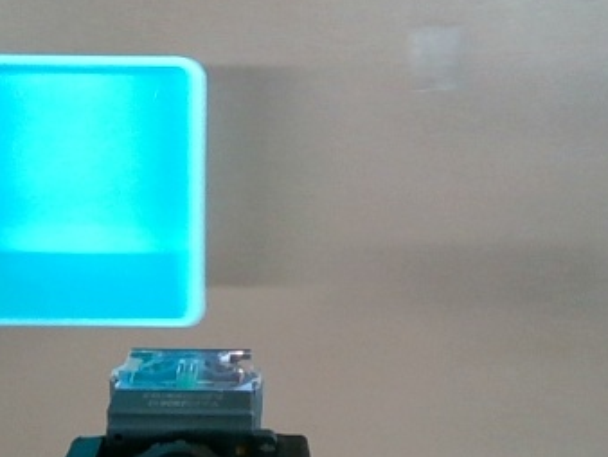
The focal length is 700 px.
1. Compute the depth of the cyan box at (x=11, y=191) in camera coordinates. (Unit: cm)
33.0
2. Camera-to-spot at pixel (x=403, y=132) range in cm?
34.9
3. If I'm looking through this camera, how far away is the spot at pixel (x=114, y=0) in cm?
31.3
4. What's the camera's distance to the spot at pixel (x=33, y=101) in cm?
32.0
5. please estimate depth for the spot at pixel (x=562, y=45)
(Unit: cm)
34.7
6. How far off is the spot at pixel (x=504, y=335) from whoever took this picture in cm?
38.6
7. Please report the distance between the lens and the spot at pixel (x=268, y=141). (Unit: cm)
34.0
8. The spot at pixel (x=598, y=114) — depth in cm?
35.9
